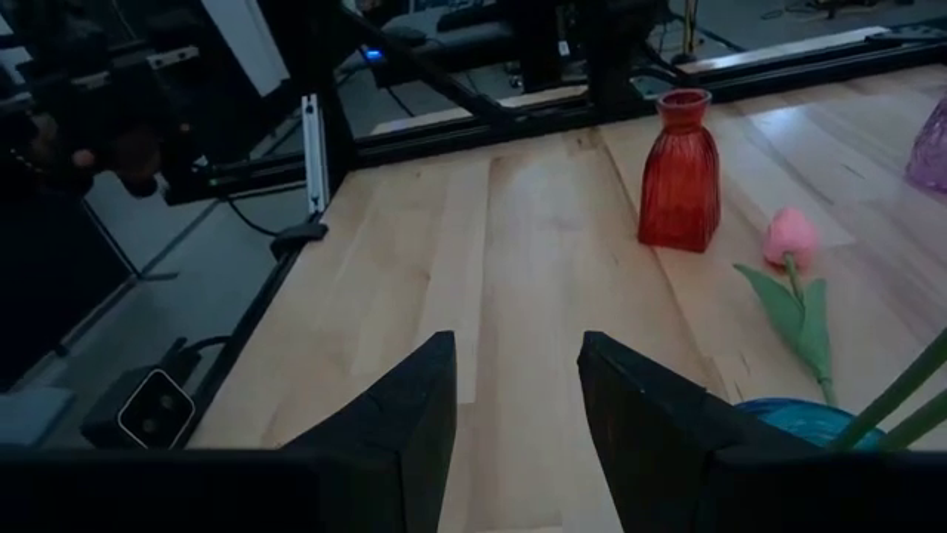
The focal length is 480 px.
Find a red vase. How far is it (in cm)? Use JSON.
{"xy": [678, 222], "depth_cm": 35.9}
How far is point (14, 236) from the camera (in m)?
1.91
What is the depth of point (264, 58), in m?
3.27
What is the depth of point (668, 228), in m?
0.36
